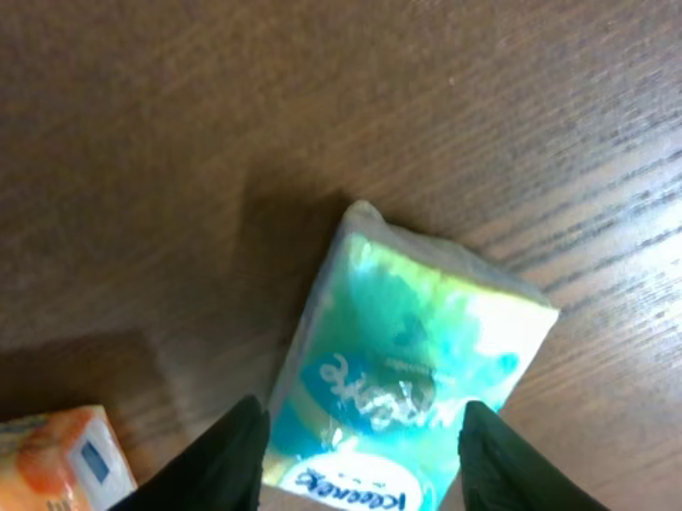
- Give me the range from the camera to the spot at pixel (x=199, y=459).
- I'd estimate 6.8 cm.
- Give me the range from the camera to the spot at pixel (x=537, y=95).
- The camera is 11.0 cm from the spot at pixel (x=537, y=95).
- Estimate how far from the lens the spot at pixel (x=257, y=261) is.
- It's roughly 12.5 cm from the lens.
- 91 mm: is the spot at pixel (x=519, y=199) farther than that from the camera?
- yes
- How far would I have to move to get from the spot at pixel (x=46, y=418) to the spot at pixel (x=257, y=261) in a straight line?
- Somewhere around 7.8 cm.
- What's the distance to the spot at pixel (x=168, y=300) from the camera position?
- Depth: 12.9 cm.
